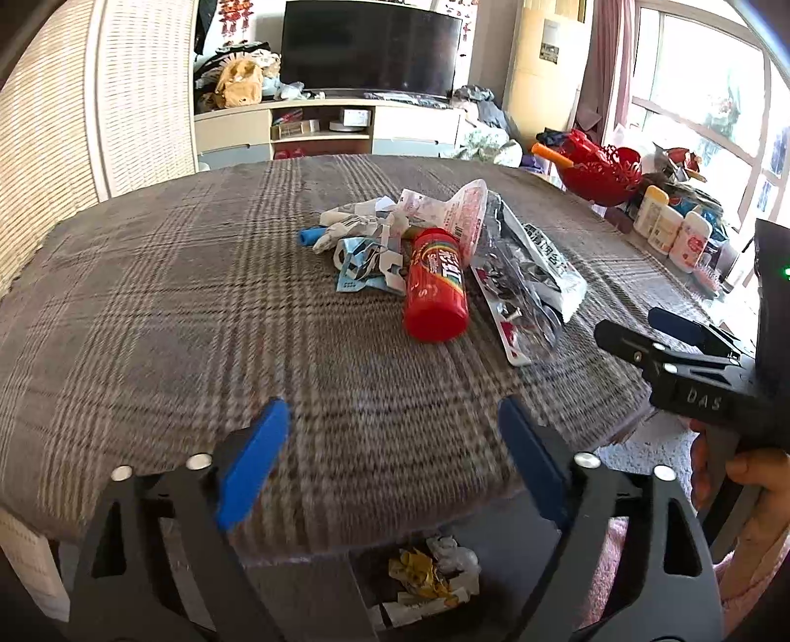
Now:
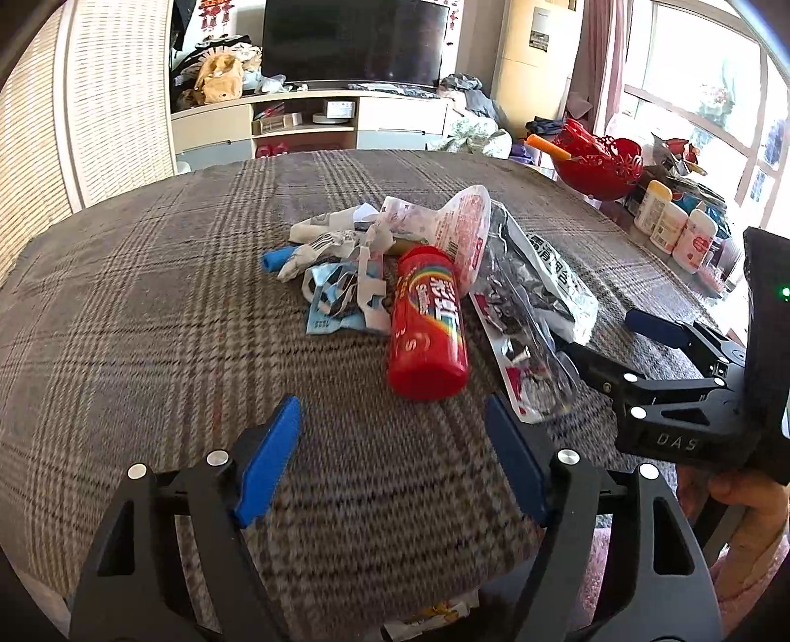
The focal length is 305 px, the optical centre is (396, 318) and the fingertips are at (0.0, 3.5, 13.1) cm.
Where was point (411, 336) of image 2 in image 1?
[423, 287]
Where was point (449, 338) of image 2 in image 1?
[453, 290]
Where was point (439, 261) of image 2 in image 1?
[446, 239]
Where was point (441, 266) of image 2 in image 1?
[448, 243]
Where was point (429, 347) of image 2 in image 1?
[437, 294]
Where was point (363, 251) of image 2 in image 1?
[384, 229]
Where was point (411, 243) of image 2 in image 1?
[423, 229]
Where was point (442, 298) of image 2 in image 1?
[448, 263]
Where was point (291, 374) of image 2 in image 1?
[324, 319]
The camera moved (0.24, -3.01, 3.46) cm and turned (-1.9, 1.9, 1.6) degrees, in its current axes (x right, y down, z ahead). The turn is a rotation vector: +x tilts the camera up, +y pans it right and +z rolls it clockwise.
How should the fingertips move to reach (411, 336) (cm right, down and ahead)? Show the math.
In image 1: (423, 287)
Lens distortion: small
Corrected for the turn = (423, 287) rotated by (1.9, -1.9, -1.6) degrees = (412, 276)
Disparity in y = 276 − 336 = -60 px
Pixels from centre = 276 − 318 = -42 px
Depth = (focal length × move down − pixels from centre × move ahead) ÷ disparity = (305 × (-3.01) − (-42) × 3.46) ÷ (-60) = (-918.05 − (-145.32)) ÷ (-60) = -772.73 ÷ (-60) = 12.9 cm
Right of the camera = (x − centre x) × depth ÷ focal length = (411 − 396) × 12.9 ÷ 305 = 0.6 cm
Down from the camera = (y − centre y) × depth ÷ focal length = (336 − 318) × 12.9 ÷ 305 = 0.8 cm
From the fingertips = (right, down, depth) − fingertips = (0.6, 0.8, 12.9) − (0.0, 3.5, 13.1) = (0.6, -2.7, -0.2) cm
Would closing now pinch that exact spot? no
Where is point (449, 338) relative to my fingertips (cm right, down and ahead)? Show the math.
In image 1: (453, 290)
Lens distortion: small
Corrected for the turn = (453, 290) rotated by (1.9, -1.9, -1.6) degrees = (442, 279)
Disparity in y = 279 − 338 = -59 px
Pixels from centre = 279 − 318 = -39 px
Depth = (focal length × move down − pixels from centre × move ahead) ÷ disparity = (305 × (-3.01) − (-39) × 3.46) ÷ (-59) = (-918.05 − (-134.94)) ÷ (-59) = -783.11 ÷ (-59) = 13.3 cm
Right of the camera = (x − centre x) × depth ÷ focal length = (449 − 396) × 13.3 ÷ 305 = 2.3 cm
Down from the camera = (y − centre y) × depth ÷ focal length = (338 − 318) × 13.3 ÷ 305 = 0.9 cm
From the fingertips = (right, down, depth) − fingertips = (2.3, 0.9, 13.3) − (0.0, 3.5, 13.1) = (2.3, -2.6, 0.2) cm
Would closing now pinch that exact spot? no
